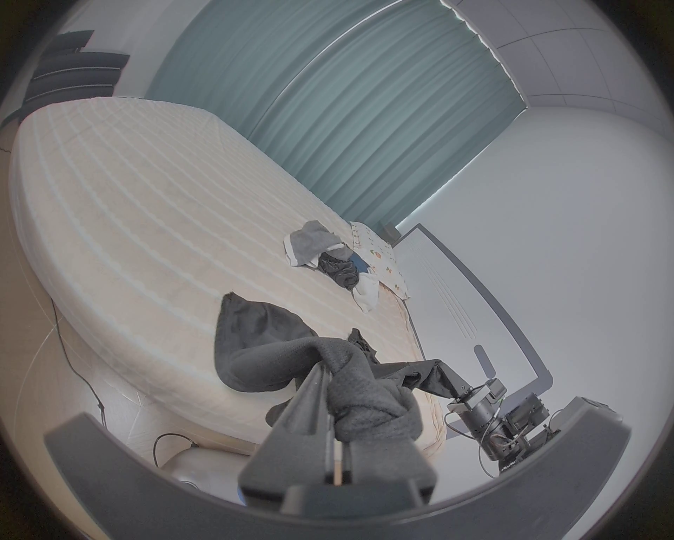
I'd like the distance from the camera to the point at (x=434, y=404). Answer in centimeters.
In this image, the depth of the point at (x=434, y=404) is roughly 58 cm.
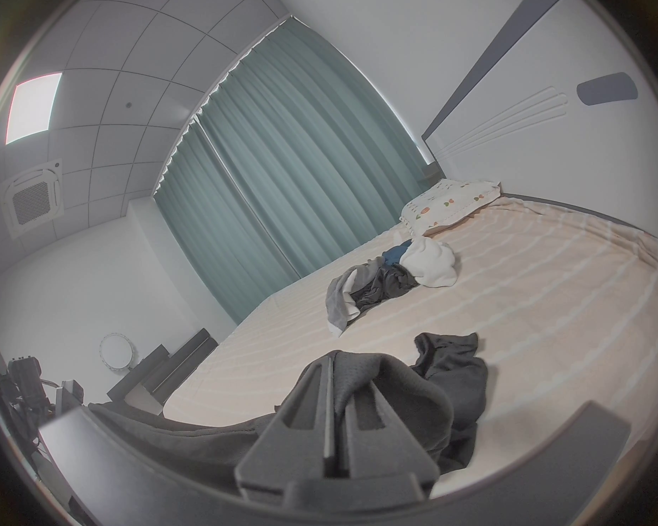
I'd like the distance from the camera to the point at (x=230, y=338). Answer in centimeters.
In this image, the depth of the point at (x=230, y=338) is roughly 129 cm.
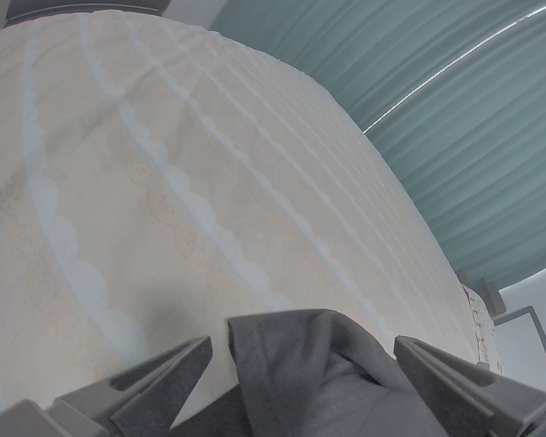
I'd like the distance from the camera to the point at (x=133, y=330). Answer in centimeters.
In this image, the depth of the point at (x=133, y=330) is roughly 7 cm.
